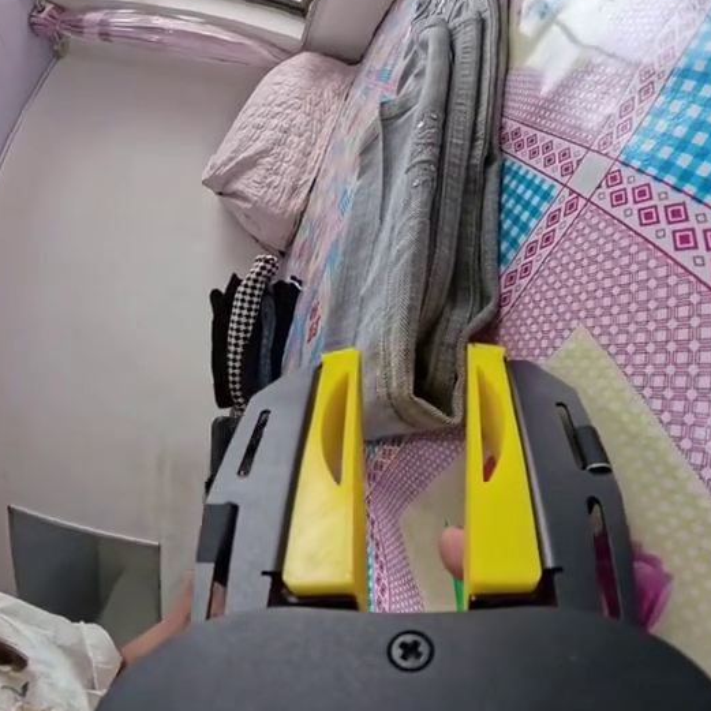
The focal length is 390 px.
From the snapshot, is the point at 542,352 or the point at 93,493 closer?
the point at 542,352

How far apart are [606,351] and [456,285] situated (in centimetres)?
8.4

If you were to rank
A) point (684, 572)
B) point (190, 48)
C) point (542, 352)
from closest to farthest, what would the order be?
point (684, 572)
point (542, 352)
point (190, 48)

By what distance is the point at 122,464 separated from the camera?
2005 millimetres

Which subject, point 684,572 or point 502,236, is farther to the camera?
point 502,236

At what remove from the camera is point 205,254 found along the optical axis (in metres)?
1.978

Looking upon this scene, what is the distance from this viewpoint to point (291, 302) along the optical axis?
1.025 meters

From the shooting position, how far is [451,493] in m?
0.181

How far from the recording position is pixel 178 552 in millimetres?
2145

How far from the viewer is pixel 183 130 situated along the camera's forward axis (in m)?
1.833

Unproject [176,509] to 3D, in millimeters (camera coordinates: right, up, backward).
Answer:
(-1095, -903, -2113)

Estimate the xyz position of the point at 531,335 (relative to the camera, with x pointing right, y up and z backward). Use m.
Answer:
(0.073, 0.009, -0.150)

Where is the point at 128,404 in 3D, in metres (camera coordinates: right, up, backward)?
(-1.274, -0.264, -1.983)

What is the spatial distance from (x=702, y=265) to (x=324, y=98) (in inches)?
74.38

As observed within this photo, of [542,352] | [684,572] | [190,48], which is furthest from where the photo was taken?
[190,48]

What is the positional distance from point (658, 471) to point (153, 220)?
2.278 metres

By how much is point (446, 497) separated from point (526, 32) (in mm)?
315

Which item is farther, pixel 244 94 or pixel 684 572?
pixel 244 94

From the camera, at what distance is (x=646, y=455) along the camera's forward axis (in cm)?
8.8

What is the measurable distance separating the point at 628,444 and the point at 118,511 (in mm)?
2620

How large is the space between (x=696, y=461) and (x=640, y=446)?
19 millimetres

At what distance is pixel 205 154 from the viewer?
1.884 meters

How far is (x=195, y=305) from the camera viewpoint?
2010 mm
